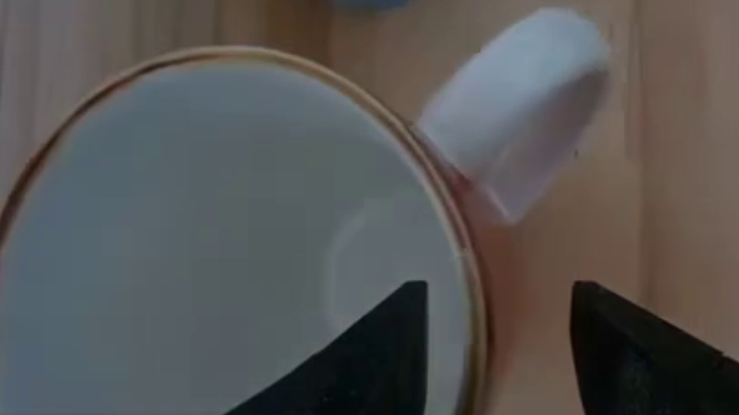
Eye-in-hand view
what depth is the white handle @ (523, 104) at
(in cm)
The depth is 9.8 cm.
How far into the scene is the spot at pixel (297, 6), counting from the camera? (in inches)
The spot at pixel (297, 6) sits about 9.0 in away.
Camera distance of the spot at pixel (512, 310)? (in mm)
Roughly 190 mm from the viewpoint.
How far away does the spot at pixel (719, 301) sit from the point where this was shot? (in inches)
It's roughly 6.5 in from the lens.
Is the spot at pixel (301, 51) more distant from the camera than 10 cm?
yep
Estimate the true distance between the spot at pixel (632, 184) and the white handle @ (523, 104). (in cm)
Estimated: 9.9 cm.
